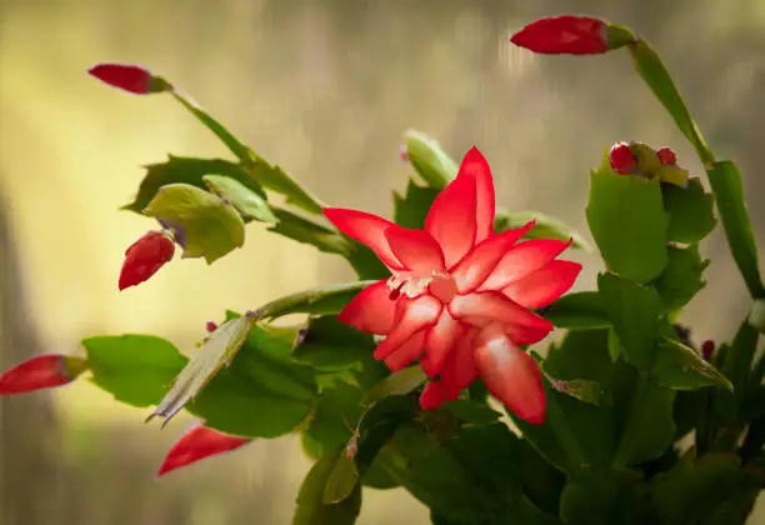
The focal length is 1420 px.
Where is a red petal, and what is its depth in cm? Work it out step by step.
Position in the image: (495, 311)
Edge pixels: (451, 303), (551, 324)
Apparent span = √((551 − 451)² + (324 − 303)²) = 102 px
Physical span ≈ 2.3 cm
Distance = focal length × physical span ÷ apparent span = 1420 × 2.3 ÷ 102 = 32.0 cm
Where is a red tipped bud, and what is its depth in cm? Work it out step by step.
Position in the image: (571, 35)
Edge pixels: (510, 39), (634, 36)
Apparent span = √((634 − 510)² + (39 − 36)²) = 124 px
Physical span ≈ 3.3 cm
Distance = focal length × physical span ÷ apparent span = 1420 × 3.3 ÷ 124 = 37.8 cm
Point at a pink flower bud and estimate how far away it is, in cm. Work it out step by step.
Position in the image: (199, 448)
Edge pixels: (156, 474), (245, 438)
Apparent span = √((245 − 156)² + (474 − 438)²) = 96 px
Physical span ≈ 2.8 cm
Distance = focal length × physical span ÷ apparent span = 1420 × 2.8 ÷ 96 = 41.4 cm
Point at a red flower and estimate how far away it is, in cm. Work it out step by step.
Position in the image: (459, 293)
Edge pixels: (354, 210), (539, 420)
Apparent span = √((539 − 354)² + (420 − 210)²) = 280 px
Physical span ≈ 6.4 cm
Distance = focal length × physical span ÷ apparent span = 1420 × 6.4 ÷ 280 = 32.5 cm
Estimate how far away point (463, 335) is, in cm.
32.7
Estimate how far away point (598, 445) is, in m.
0.397
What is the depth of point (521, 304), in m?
0.328
